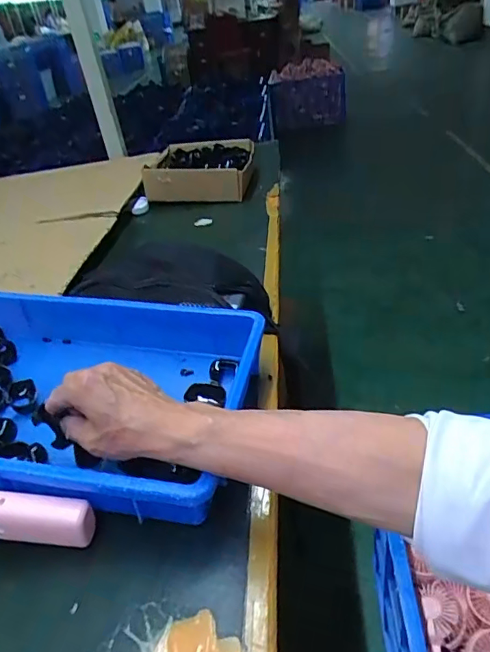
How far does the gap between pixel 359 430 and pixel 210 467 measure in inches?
4.47

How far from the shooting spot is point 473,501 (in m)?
0.29

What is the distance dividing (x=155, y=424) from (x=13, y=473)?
0.13 metres

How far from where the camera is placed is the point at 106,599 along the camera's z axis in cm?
37.6

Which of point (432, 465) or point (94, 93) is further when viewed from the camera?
point (94, 93)

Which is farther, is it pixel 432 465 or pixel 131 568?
pixel 131 568

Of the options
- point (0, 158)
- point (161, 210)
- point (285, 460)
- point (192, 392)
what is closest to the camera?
point (285, 460)

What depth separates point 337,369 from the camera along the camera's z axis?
155.2 centimetres

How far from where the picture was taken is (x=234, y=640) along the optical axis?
13.51 inches

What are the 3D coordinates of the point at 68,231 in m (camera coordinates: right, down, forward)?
(-0.293, -0.158, 0.835)

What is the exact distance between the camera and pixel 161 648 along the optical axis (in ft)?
1.13

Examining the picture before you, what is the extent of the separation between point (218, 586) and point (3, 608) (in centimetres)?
16.9

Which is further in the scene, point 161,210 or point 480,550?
point 161,210

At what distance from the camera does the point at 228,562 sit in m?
0.39

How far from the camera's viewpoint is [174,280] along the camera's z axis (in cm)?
61.3

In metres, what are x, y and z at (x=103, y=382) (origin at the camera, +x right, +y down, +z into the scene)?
(-0.113, 0.045, 0.401)

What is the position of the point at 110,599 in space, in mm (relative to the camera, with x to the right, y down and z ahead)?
(-101, 205, 377)

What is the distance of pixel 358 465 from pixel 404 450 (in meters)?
0.03

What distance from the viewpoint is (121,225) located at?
905mm

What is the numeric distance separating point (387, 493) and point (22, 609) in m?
0.29

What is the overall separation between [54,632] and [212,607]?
11.6 cm

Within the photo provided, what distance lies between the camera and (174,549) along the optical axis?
402 mm

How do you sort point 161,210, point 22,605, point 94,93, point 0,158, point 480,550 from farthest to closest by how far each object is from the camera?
point 0,158, point 94,93, point 161,210, point 22,605, point 480,550
